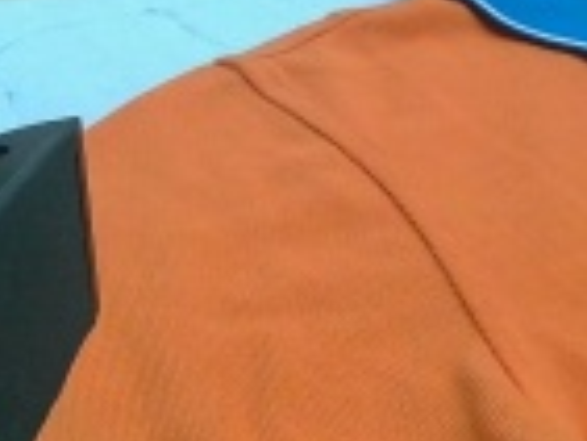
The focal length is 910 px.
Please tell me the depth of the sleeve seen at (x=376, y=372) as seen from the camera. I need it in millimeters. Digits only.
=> 188
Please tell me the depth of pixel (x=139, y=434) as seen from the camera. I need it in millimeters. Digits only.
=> 172
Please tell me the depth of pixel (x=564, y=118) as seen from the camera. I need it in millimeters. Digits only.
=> 284
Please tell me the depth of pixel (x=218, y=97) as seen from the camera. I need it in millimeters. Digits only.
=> 282
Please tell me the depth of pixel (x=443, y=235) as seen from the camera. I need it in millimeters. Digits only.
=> 228
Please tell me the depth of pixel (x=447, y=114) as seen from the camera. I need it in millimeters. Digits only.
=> 282
